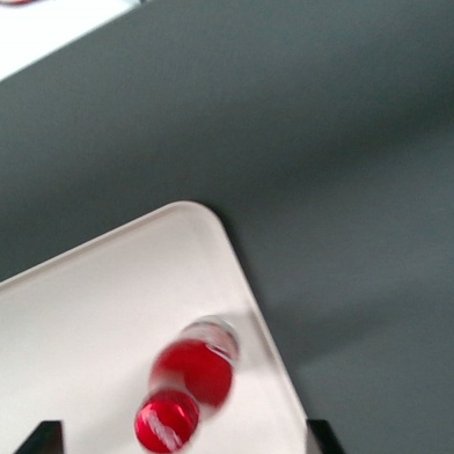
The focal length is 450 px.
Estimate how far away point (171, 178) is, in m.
0.38
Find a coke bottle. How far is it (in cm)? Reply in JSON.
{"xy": [185, 396], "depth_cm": 22.7}
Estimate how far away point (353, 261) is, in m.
0.36
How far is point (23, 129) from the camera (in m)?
0.39
